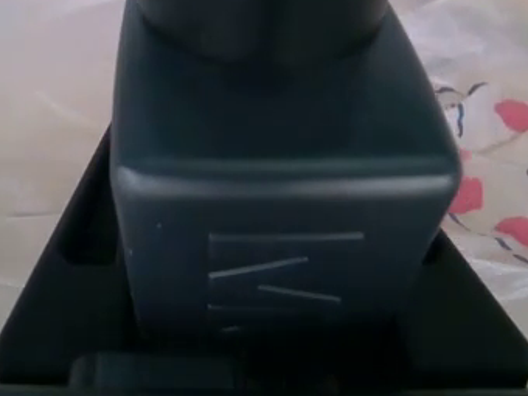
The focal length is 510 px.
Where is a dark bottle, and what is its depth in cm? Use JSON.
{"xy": [286, 170], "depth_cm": 5.2}
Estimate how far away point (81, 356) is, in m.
0.065
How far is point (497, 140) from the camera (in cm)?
18.7
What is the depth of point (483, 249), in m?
0.153
